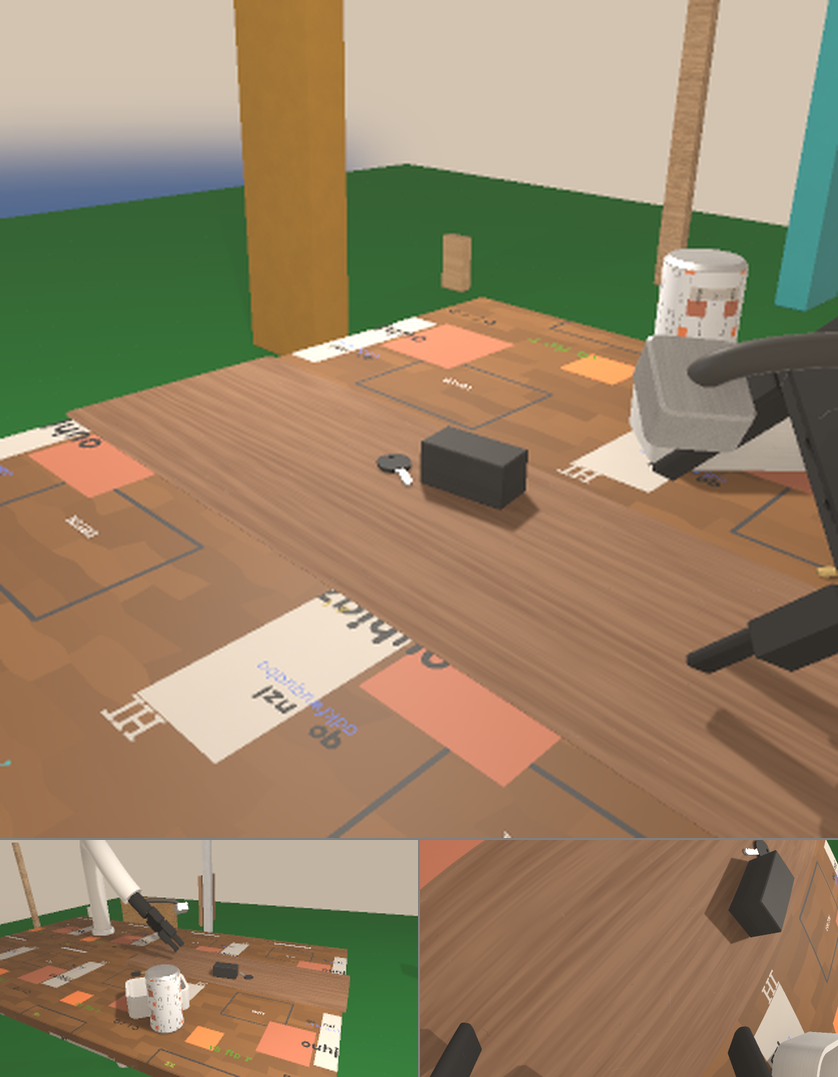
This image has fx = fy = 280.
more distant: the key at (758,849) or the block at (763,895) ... key
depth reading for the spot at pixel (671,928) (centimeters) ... 18
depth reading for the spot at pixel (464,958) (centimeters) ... 12
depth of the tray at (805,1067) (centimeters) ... 20
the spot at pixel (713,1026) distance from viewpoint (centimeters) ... 19
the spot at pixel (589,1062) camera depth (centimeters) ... 15
